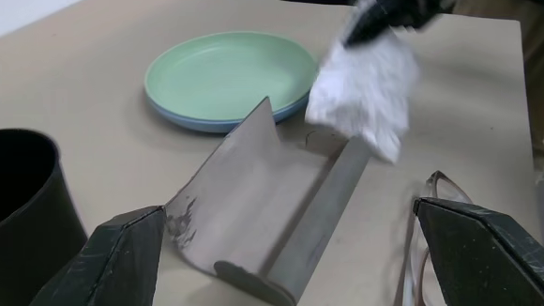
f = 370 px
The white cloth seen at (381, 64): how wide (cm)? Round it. Edge to edge, the white cloth seen at (381, 64) spans 9 cm.
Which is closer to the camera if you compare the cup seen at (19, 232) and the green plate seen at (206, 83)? Of the cup seen at (19, 232) and the green plate seen at (206, 83), the shallower in depth is the cup.
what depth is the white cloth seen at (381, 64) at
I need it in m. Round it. The estimated depth of the white cloth seen at (381, 64) from the camera is 0.33 m.
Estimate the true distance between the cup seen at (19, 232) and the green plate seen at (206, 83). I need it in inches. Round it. The straight-line distance between the cup seen at (19, 232) and the green plate seen at (206, 83) is 13 in.
